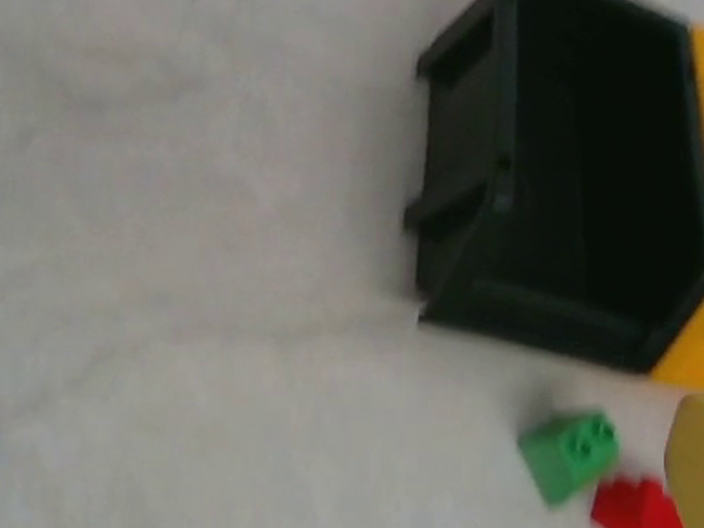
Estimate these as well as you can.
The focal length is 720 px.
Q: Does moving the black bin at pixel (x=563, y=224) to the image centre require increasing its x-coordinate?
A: No.
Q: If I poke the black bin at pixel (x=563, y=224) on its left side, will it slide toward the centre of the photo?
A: No.
